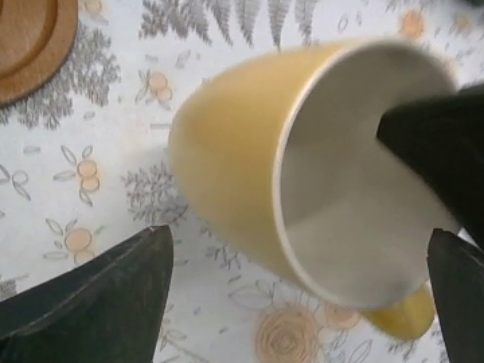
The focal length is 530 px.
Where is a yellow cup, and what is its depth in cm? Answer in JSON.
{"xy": [278, 157], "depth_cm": 13.2}
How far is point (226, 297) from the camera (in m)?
0.294
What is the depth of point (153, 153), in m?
0.287
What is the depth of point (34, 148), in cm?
26.3
